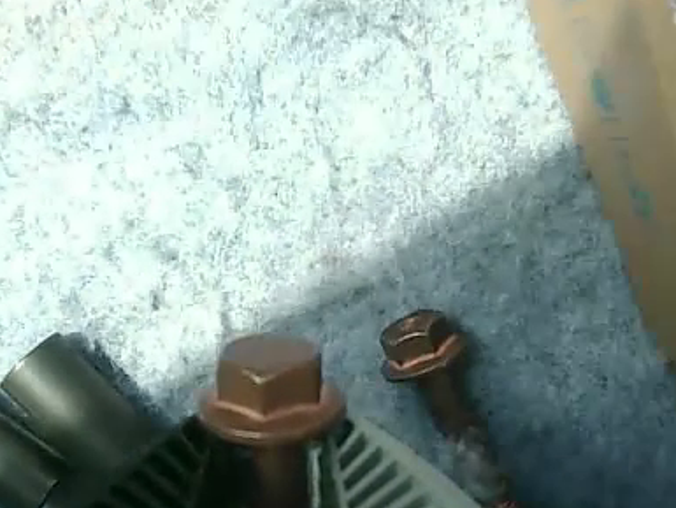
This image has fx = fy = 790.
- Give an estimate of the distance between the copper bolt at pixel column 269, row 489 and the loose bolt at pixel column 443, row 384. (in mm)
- 69mm
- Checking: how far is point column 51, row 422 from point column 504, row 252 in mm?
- 108mm
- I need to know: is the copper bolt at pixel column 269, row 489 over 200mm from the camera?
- No
